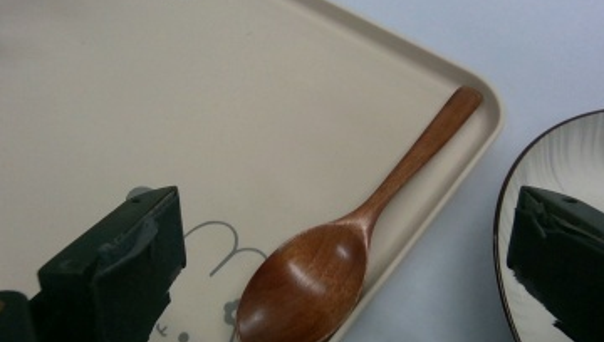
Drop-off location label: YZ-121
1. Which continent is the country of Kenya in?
Kenya is in Africa.
2. How far is the wooden spoon @ (354, 248) from where the picture was taken (millimeters)? A rough figure will do.
159 mm
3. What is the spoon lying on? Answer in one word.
Tray
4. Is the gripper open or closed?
It is open.
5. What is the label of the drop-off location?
The drop-off location label is YZ-121.
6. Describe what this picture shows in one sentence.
A brown wooden spoon lies on a beige tray with grey drawings, with part of a dark-rimmed white dish to the right and two dark gripper fingers in the foreground.
